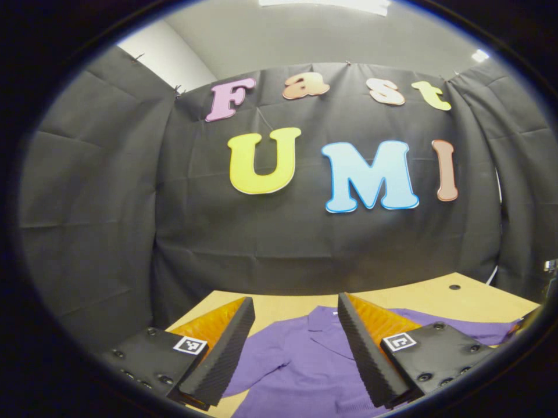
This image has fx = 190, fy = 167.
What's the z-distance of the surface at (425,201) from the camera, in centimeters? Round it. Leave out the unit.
62
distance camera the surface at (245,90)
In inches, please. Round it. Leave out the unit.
36
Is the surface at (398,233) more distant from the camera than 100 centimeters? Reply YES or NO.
NO
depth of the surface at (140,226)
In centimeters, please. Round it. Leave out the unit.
86
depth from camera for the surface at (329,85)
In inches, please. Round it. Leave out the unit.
31
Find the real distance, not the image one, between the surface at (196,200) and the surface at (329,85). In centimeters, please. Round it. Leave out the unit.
101
